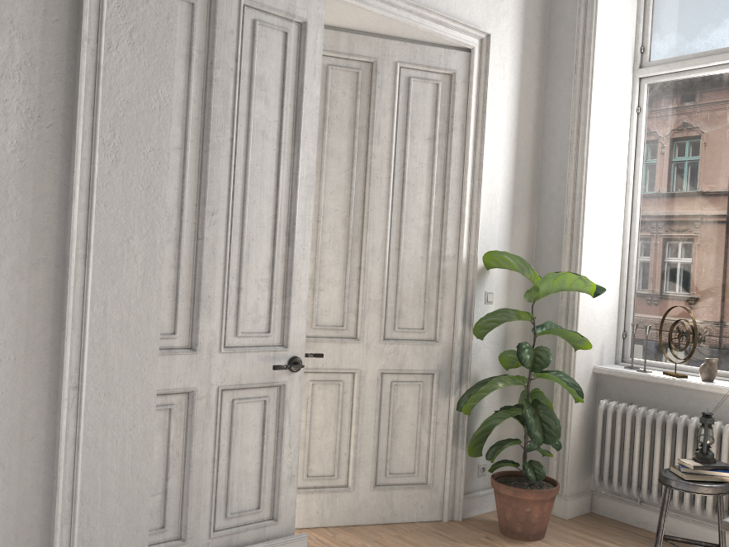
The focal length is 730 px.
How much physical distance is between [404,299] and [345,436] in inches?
34.0

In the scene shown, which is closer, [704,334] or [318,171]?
[318,171]

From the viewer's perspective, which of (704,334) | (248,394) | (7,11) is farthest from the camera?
(704,334)

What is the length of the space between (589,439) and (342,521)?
1690mm

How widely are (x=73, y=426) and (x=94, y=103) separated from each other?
1280mm

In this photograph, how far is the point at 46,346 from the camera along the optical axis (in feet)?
9.31

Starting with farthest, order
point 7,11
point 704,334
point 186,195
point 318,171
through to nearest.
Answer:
point 704,334, point 318,171, point 186,195, point 7,11

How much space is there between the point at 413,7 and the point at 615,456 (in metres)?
2.87

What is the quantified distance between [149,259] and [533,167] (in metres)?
2.69

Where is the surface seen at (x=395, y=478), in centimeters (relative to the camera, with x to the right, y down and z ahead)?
(18, 121, 428)

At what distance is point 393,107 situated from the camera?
421 cm

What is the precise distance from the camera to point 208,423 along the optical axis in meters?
3.33

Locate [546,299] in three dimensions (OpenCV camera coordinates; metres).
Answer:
(1.17, 0.17, 4.72)

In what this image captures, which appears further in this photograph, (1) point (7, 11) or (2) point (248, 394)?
(2) point (248, 394)

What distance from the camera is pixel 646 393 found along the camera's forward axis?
446 centimetres

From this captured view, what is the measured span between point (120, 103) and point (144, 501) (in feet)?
5.47

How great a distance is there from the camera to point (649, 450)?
4.25 meters

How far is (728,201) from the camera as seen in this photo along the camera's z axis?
4364 mm

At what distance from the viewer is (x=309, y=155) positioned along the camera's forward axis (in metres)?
3.63

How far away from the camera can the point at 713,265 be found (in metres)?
4.42

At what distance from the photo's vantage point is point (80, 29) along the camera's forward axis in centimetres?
284

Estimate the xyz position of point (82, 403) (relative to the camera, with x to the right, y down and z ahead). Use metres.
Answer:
(-1.12, 0.52, 2.92)

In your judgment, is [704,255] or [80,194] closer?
[80,194]
